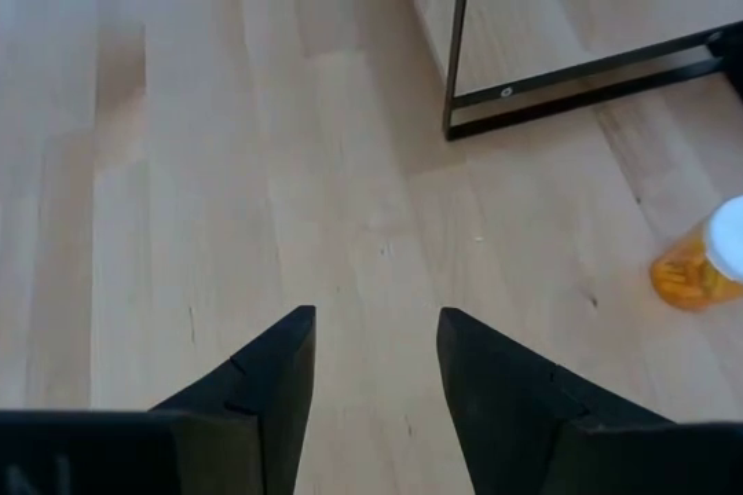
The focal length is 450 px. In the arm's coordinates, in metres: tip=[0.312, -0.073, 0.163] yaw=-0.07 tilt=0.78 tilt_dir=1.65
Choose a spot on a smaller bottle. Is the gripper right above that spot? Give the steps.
Smaller bottle: pixel (714, 268)
Going straight down, the gripper lands at: (398, 399)
Error right in the image ≈ 0.157 m
Error up in the image ≈ 0.052 m
Image right, in the arm's axes = (cos(yaw), sin(yaw)) = (cos(-0.07), sin(-0.07)) = (0.998, -0.070)
Image up, in the arm's axes = (-sin(yaw), cos(yaw)) = (0.070, 0.998)
Move = error right × image right + error up × image up = 0.157 × (0.998, -0.070) + 0.052 × (0.070, 0.998) = (0.160, 0.041) m
Goal = tip + move = (0.312, -0.073) + (0.160, 0.041) = (0.472, -0.032) m
Length of the move = √(0.160² + 0.041²) = 0.165 m
Lined up (within 0.02 m)? 0.165 ≥ 0.02, so no
